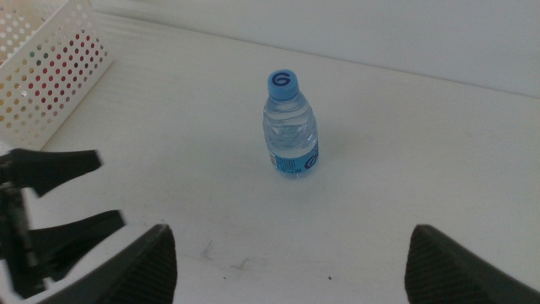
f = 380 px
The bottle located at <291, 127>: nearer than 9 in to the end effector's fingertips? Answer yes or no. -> No.
